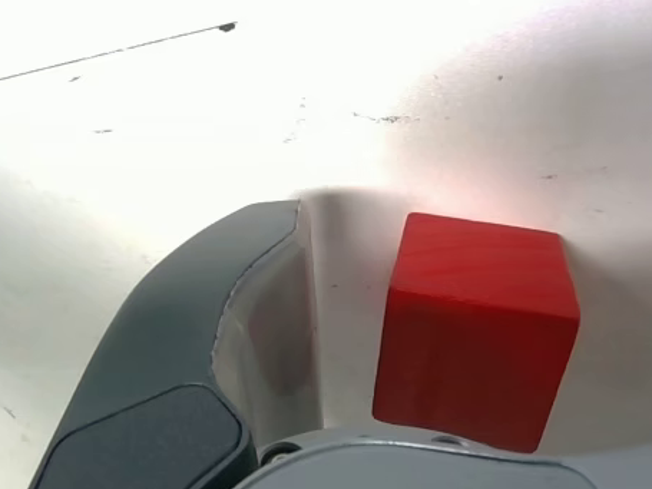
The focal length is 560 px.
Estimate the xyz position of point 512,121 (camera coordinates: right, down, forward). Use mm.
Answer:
(45, -30, 138)

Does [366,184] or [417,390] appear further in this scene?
[366,184]

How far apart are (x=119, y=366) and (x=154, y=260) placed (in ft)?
0.365

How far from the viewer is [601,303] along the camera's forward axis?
0.505 ft

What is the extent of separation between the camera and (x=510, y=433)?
12.8 cm

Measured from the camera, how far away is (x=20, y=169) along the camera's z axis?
0.597ft

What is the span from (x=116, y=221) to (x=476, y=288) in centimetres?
11.9

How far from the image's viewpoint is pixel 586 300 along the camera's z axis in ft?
0.508

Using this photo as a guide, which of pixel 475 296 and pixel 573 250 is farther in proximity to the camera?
pixel 573 250

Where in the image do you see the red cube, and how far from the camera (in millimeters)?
(479, 329), 118 millimeters

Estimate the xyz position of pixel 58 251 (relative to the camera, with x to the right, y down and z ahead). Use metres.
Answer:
(-0.095, 0.003, 0.195)

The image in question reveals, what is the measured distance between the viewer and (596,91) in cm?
13.1

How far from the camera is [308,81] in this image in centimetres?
14.6

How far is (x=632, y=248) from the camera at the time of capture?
0.477 feet

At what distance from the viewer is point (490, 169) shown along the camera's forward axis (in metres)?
0.145

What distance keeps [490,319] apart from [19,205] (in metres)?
0.160

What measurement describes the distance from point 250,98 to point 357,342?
0.270ft
